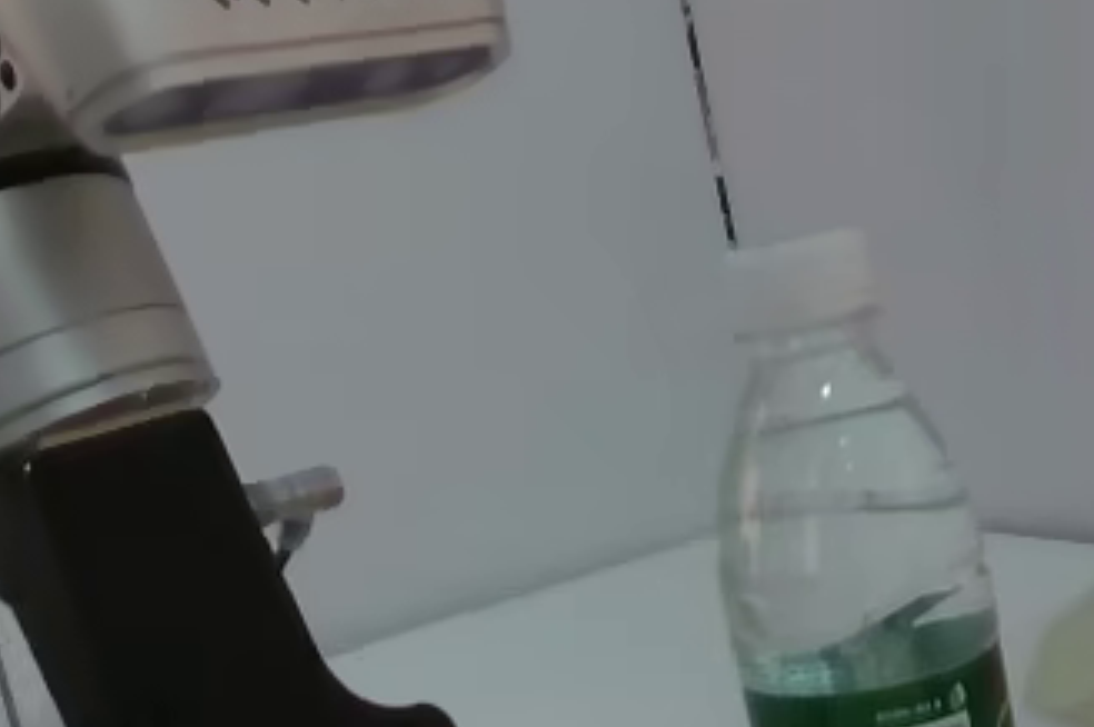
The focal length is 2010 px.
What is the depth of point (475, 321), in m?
0.961
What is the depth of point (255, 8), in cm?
30.3
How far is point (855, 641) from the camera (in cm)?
43.5
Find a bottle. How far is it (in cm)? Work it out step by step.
Position in the image: (862, 605)
Endpoints: (738, 657), (994, 608)
Size in pixels = √((994 - 738)² + (657 - 608)²) = 261 px
True size ≈ 5.7 cm
Depth = focal length · true size / size in pixels = 2010 · 5.7 / 261 = 43.9 cm
